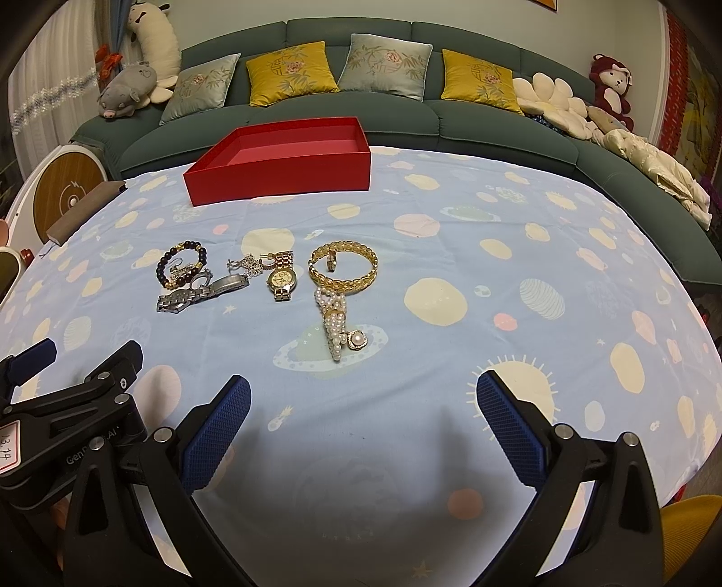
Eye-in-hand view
The picture puts the spot at pixel x=307, y=348 at a depth of 17.5 cm.
Of the spot at pixel x=527, y=354 and the spot at pixel x=339, y=190, the more distant from the viewpoint is the spot at pixel x=339, y=190.
Straight-line distance, the spot at pixel x=381, y=384 to the spot at pixel x=344, y=514: 7.9 cm.
The spot at pixel x=381, y=384 has a depth from the camera of 15.8 cm.
The spot at pixel x=307, y=348 and the spot at pixel x=566, y=237 sit about 33.6 cm from each other.
The range from the camera to the spot at pixel x=309, y=252 is 24.3 cm.
